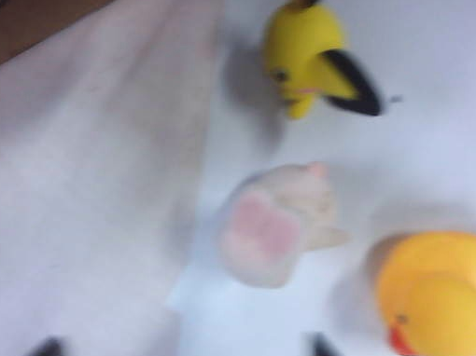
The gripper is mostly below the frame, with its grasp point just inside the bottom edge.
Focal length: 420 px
**Depth reading at the yellow figurine seen at <306, 60>?
A: 144mm B: 86mm**
A

**How much do the fingers need to go left or right to get in line with the yellow figurine seen at <306, 60>?
A: 33mm right B: 33mm left**
A

